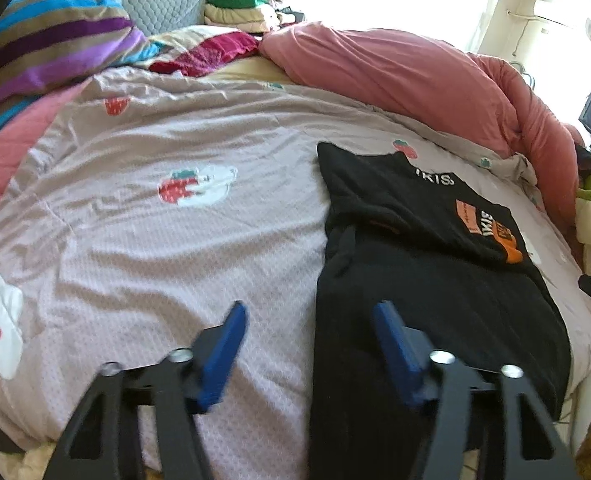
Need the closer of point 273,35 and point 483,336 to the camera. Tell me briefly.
The nearer one is point 483,336.

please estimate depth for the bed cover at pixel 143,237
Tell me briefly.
About 8.2 inches from the camera.

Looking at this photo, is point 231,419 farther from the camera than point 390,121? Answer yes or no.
no

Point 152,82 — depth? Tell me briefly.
Looks like 14.9 inches.

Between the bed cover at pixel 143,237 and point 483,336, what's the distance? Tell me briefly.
Approximately 13.2 inches.

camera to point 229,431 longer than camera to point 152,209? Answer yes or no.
no

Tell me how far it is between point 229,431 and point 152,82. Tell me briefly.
~21.8 inches

